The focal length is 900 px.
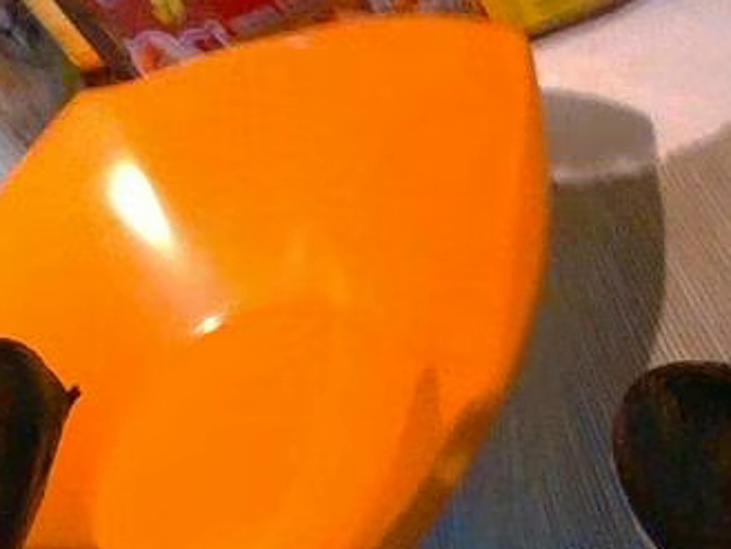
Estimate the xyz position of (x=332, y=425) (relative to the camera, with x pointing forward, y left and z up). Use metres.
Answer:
(0.203, 0.008, -0.034)

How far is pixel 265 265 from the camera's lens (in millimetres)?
243

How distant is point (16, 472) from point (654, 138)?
0.17 meters

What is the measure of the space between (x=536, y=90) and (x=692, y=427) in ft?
0.28

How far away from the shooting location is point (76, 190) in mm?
253

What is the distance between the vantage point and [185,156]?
0.24 m

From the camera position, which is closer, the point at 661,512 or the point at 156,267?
the point at 661,512

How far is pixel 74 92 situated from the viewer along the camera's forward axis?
40.5 centimetres

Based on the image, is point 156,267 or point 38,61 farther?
point 38,61

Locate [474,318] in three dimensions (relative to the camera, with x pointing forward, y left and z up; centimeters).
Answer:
(13.6, -1.6, -0.7)

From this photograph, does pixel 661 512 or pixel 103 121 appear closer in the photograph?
pixel 661 512

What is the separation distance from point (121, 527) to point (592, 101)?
6.27 inches

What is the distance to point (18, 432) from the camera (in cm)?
8.8

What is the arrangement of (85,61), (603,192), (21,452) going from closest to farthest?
(21,452) → (603,192) → (85,61)

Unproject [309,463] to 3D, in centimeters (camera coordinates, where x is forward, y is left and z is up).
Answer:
(19.9, 1.3, -4.2)

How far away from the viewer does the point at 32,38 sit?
0.39m

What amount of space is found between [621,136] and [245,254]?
0.10m

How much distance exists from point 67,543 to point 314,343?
0.08m

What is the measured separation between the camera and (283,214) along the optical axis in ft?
0.77

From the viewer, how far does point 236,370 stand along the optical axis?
23.1cm

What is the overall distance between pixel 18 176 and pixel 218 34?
77mm

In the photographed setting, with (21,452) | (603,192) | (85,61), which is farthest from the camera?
(85,61)

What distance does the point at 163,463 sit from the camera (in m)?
0.22
